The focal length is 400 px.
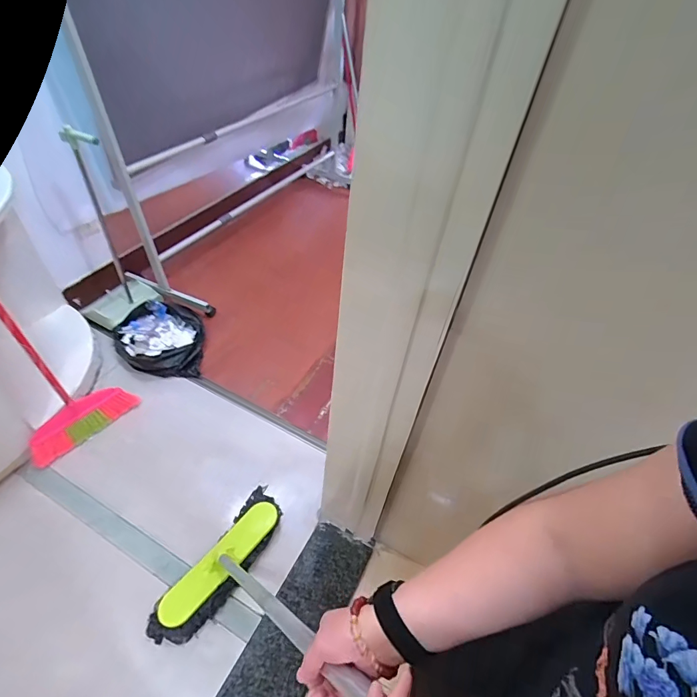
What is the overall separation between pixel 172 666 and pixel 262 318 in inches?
45.48

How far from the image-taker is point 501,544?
13.36 inches

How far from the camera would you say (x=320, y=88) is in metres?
2.09

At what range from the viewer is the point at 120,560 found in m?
1.11

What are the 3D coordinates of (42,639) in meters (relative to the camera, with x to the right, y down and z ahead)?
(-0.771, 0.734, 1.012)

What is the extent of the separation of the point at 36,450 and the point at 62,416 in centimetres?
11.5

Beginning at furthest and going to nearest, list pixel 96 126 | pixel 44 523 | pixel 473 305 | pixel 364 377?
pixel 96 126 → pixel 44 523 → pixel 364 377 → pixel 473 305

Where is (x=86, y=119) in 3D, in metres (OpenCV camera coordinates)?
(-0.834, -0.728, 1.276)

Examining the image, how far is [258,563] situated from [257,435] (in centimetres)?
43.1

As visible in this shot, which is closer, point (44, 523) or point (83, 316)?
point (44, 523)

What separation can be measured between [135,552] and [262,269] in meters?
1.13

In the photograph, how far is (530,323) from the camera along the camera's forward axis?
0.61 meters

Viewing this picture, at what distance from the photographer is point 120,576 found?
1086 mm

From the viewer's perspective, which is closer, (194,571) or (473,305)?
(473,305)

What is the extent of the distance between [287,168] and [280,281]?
1.19m

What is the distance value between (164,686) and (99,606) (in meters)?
0.27

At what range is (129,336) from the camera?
150.1cm

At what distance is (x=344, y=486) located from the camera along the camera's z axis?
1057 mm

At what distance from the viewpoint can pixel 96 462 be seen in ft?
4.19

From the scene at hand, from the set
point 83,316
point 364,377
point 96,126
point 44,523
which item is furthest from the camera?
point 83,316

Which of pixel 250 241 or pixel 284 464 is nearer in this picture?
pixel 284 464

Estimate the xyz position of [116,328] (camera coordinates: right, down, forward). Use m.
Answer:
(-0.889, -0.078, 1.536)

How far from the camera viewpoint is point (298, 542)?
3.820 feet
